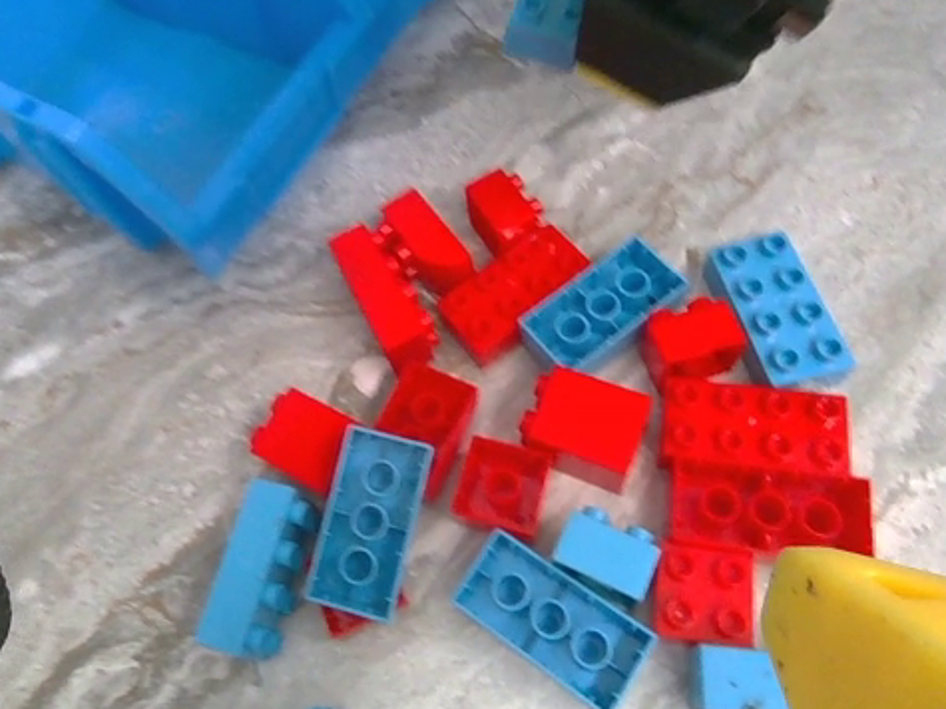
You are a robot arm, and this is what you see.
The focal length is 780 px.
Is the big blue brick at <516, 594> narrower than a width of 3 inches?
yep
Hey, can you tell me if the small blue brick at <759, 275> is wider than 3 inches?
nope
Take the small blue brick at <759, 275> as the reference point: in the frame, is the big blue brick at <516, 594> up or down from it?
down
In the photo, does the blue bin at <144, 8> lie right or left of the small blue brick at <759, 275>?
left
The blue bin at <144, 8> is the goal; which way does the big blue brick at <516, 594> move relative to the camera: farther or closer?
farther
